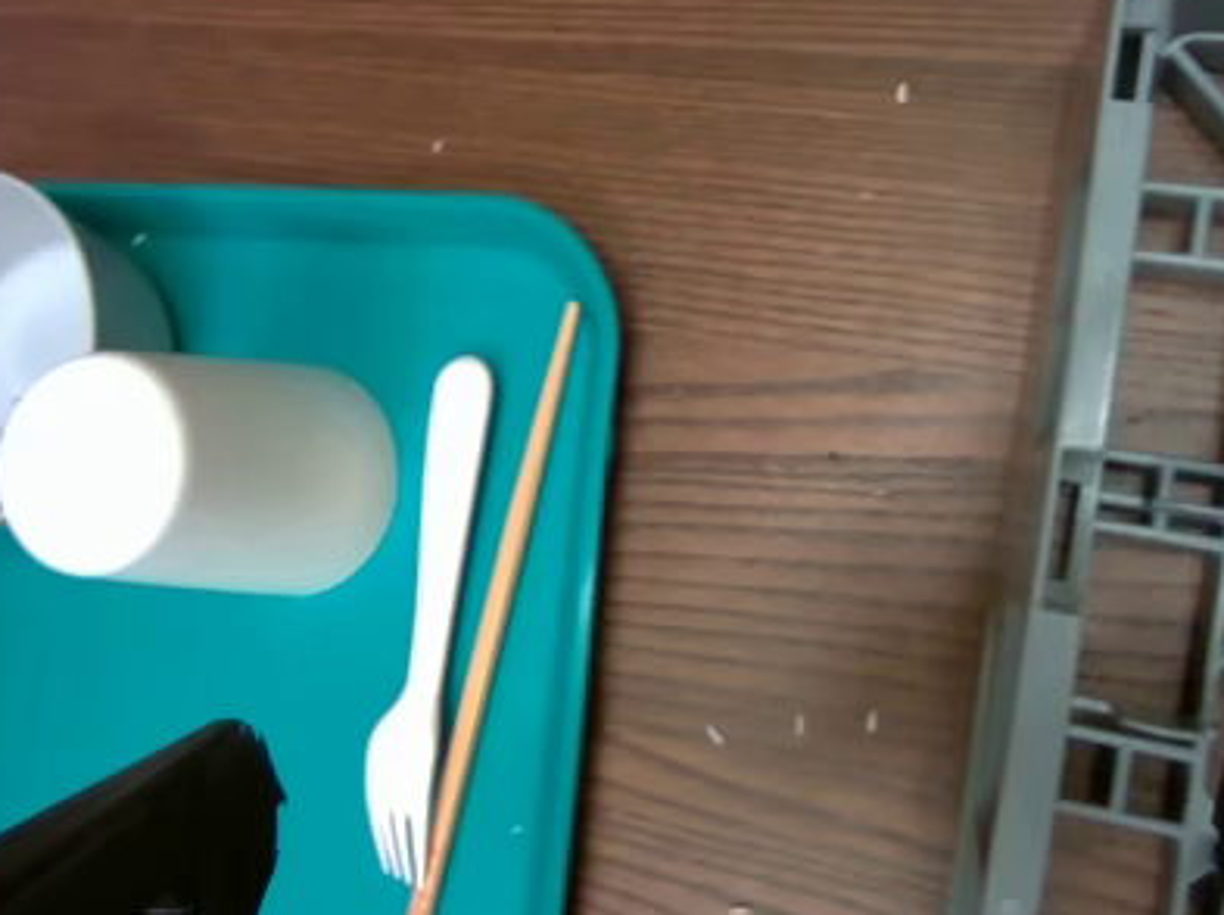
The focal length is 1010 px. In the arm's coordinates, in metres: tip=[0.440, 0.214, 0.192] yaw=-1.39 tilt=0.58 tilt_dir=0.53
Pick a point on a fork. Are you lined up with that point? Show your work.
Fork: at (422, 630)
Spot straight below the gripper: (899, 611)
Offset right in the picture ≈ -0.143 m
Offset up in the picture ≈ -0.009 m
Picture right, in the arm's axes = (cos(yaw), sin(yaw)) = (cos(-1.39), sin(-1.39)) = (0.180, -0.984)
Picture up, in the arm's axes = (-sin(yaw), cos(yaw)) = (0.984, 0.180)
Move = offset right * picture right + offset up * picture up = -0.143 * (0.180, -0.984) + (-0.009) * (0.984, 0.180) = (-0.035, 0.139) m
New position = tip + move = (0.440, 0.214) + (-0.035, 0.139) = (0.405, 0.353) m
Distance to move = sqrt((-0.035)^2 + 0.139^2) = 0.143 m
Lined up (within 0.02 m)? 0.143 >= 0.02, so no
